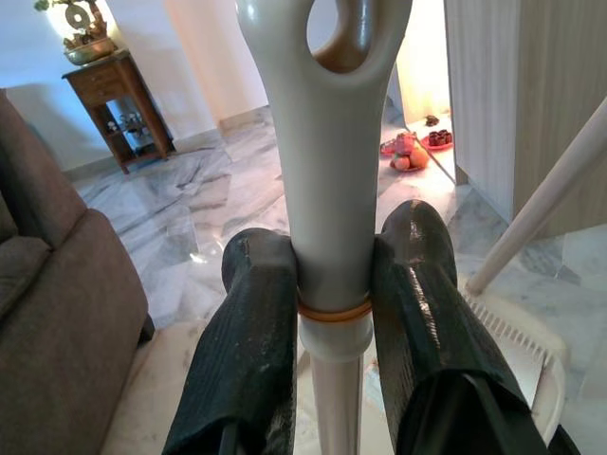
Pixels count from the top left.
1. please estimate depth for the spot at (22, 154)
33.8 in from the camera.
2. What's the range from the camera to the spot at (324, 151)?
It's 2.9 in away.
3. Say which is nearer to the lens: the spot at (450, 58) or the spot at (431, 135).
I'd say the spot at (450, 58).
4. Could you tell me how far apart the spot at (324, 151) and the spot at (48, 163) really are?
approx 41.7 in
